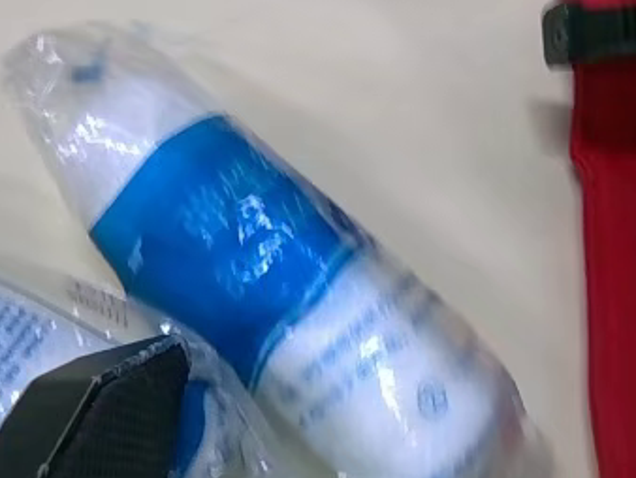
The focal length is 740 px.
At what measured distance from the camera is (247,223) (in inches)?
5.45

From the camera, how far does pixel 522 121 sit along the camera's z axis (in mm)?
205

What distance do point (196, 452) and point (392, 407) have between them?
3.5 cm

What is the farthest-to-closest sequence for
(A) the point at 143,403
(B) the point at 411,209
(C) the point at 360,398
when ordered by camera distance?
(B) the point at 411,209, (C) the point at 360,398, (A) the point at 143,403

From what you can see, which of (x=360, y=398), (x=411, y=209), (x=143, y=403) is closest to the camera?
(x=143, y=403)

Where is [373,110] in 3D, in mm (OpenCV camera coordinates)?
(15, -35, 205)

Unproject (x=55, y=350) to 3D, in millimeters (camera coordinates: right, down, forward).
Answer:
(-48, 20, 135)

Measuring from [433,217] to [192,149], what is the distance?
7.0cm

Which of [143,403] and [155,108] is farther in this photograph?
[155,108]

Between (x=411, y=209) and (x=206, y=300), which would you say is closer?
(x=206, y=300)

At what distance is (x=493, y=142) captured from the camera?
20.1cm

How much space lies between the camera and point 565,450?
0.520ft

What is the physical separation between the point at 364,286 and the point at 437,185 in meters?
0.066

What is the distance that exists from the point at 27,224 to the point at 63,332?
0.125 feet

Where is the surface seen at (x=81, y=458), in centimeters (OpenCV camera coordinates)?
(-2.2, 2.1, 6.9)

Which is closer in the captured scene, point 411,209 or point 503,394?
point 503,394

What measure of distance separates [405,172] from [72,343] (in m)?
0.097

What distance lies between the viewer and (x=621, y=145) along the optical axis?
0.640 feet

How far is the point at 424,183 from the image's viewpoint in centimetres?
19.4

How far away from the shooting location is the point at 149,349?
0.095 meters

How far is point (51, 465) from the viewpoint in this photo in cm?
6.5

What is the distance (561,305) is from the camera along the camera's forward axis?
7.01 inches
